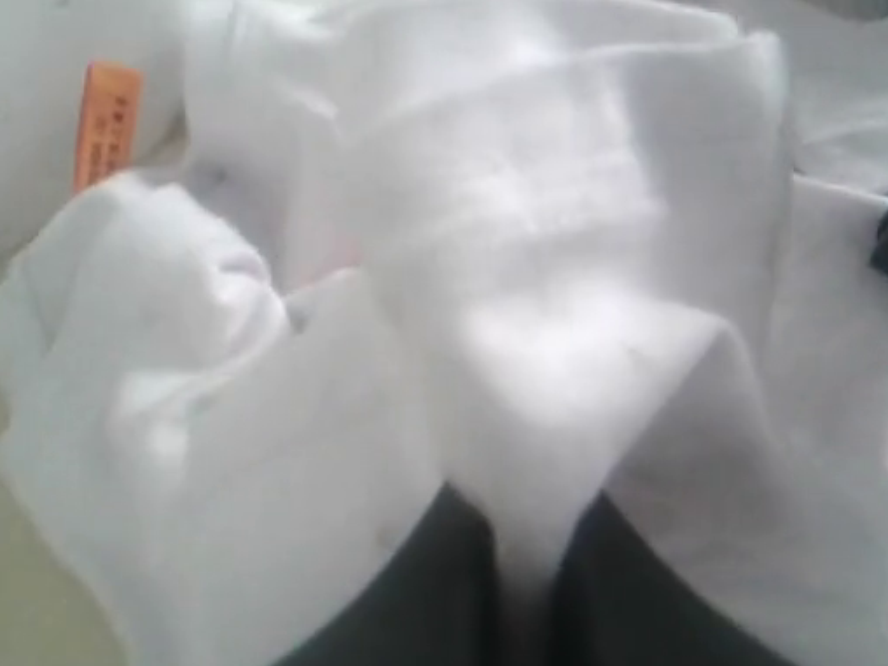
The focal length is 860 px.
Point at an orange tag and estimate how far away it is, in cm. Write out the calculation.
Pixel: (112, 95)
Edges: (79, 125), (132, 133)
Size in pixels = √((132 - 79)² + (133 - 125)²) = 54 px
Physical size ≈ 1.8 cm
Distance from the camera = focal length · physical size / size in pixels = 860 · 1.8 / 54 = 28.7 cm
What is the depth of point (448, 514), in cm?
9.5
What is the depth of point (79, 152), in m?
0.309
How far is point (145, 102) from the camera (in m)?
0.315
